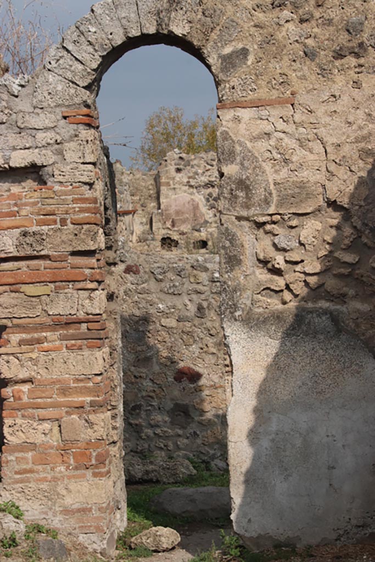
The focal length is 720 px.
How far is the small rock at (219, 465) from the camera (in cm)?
827.3
